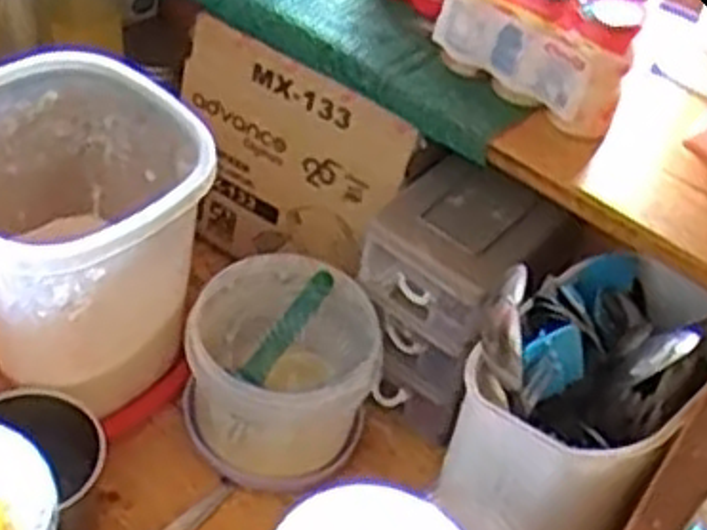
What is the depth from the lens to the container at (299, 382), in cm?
71.4
